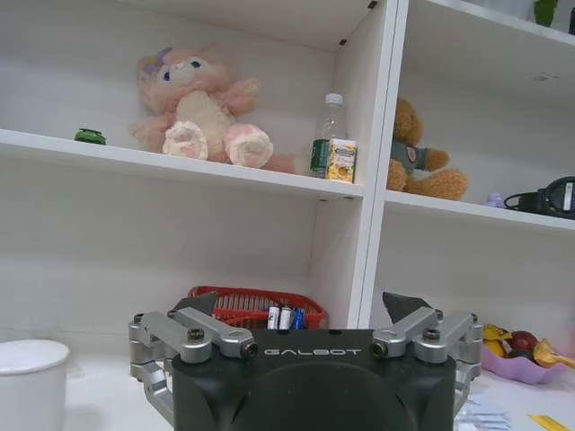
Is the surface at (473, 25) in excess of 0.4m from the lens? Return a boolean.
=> true
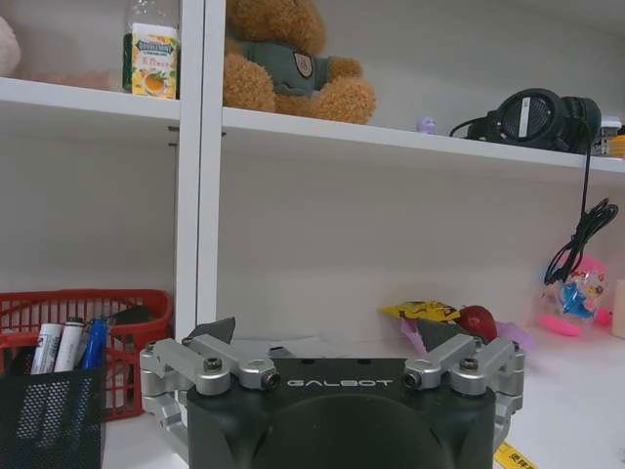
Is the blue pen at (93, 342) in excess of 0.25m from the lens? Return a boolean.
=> true
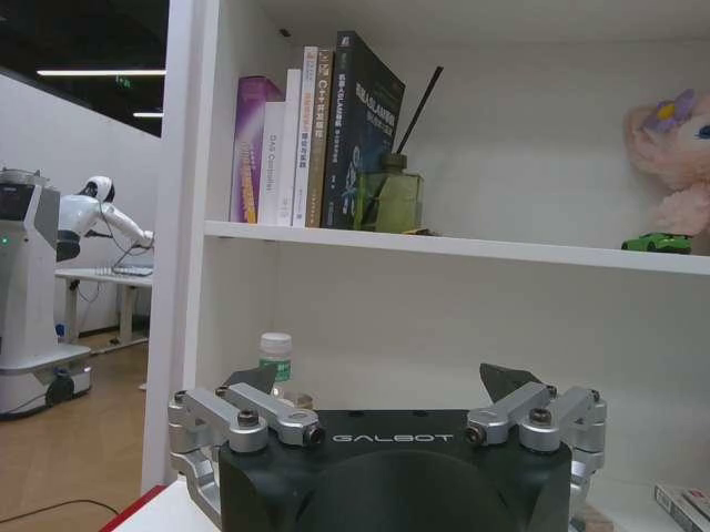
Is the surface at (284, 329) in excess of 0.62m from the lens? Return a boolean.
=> true
